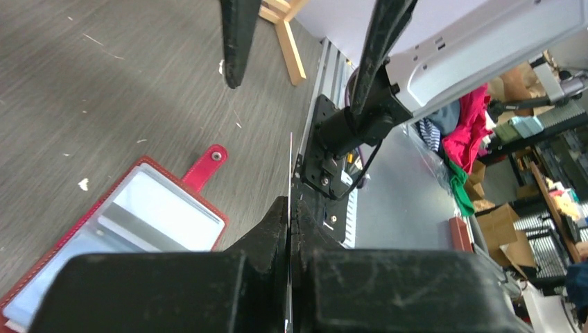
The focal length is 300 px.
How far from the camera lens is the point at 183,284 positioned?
32 millimetres

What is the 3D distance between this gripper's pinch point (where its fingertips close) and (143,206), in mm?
157

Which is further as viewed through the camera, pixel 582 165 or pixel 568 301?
pixel 582 165

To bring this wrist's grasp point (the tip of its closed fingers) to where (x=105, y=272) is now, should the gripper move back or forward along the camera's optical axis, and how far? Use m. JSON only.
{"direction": "back", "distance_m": 0.117}

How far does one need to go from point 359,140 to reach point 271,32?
256 millimetres

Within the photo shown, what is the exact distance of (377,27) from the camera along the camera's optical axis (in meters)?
0.141

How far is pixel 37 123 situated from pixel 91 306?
0.895 ft

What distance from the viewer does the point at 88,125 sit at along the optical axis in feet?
0.835

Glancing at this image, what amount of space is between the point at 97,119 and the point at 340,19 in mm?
541

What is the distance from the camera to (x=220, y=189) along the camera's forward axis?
319 millimetres

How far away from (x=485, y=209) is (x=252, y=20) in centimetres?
321.9

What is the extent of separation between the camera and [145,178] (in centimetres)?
25.7

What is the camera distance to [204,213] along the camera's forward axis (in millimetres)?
281

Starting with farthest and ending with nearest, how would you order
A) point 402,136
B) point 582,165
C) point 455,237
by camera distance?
point 582,165
point 402,136
point 455,237

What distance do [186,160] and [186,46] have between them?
0.162 meters

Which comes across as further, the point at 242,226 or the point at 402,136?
the point at 402,136

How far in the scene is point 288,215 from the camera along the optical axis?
11.6 centimetres

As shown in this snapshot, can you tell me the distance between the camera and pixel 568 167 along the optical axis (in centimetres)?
434.0

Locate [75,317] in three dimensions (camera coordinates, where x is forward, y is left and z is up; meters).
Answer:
(0.030, 0.022, -0.015)

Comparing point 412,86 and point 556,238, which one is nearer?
point 412,86

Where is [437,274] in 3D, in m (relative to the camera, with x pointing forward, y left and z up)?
(0.033, -0.016, -0.012)

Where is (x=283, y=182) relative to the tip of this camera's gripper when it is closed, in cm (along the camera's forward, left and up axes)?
(23.9, 1.1, -0.1)

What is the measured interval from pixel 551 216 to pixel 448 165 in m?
2.225

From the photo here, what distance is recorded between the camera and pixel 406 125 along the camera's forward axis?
0.782 m

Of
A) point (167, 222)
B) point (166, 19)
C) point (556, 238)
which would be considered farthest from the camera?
point (556, 238)

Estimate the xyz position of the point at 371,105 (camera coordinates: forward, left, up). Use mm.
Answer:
(379, -98, 79)

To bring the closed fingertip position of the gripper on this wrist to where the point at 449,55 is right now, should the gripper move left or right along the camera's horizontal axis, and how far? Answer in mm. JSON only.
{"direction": "right", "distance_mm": 173}
